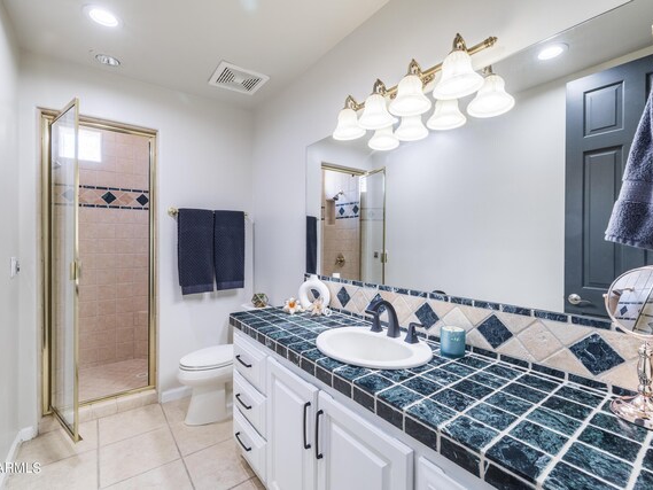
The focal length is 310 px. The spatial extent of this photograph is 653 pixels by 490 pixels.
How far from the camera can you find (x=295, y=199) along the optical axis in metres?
2.31

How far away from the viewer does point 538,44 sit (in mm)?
1048

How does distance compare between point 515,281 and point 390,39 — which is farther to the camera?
point 390,39

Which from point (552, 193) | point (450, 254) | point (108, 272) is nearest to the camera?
point (552, 193)

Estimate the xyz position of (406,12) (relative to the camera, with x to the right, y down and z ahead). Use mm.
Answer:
(378, -1096, 1481)

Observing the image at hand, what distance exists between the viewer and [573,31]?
970 mm

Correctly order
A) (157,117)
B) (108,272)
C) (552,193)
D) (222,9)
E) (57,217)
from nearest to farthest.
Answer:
(552,193) → (222,9) → (57,217) → (157,117) → (108,272)

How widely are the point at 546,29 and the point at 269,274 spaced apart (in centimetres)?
222

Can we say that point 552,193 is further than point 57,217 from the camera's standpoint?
No

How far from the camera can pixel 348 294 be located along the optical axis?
1889 millimetres

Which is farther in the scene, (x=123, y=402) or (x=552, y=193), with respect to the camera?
(x=123, y=402)

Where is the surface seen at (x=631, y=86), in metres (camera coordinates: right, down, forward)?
(0.86, -0.45, 0.89)

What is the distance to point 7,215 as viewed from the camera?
1.71 m

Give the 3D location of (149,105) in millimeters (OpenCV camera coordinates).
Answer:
(-1344, -1064, 2391)

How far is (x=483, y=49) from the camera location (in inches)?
46.8

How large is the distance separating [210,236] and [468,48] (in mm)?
2127

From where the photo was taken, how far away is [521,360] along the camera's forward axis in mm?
1093

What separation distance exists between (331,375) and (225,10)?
182 centimetres

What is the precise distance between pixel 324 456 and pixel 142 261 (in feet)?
9.38

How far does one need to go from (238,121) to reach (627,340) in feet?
9.40

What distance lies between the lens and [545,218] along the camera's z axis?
3.50ft

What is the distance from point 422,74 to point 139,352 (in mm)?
3487

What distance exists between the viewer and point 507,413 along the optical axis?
795mm
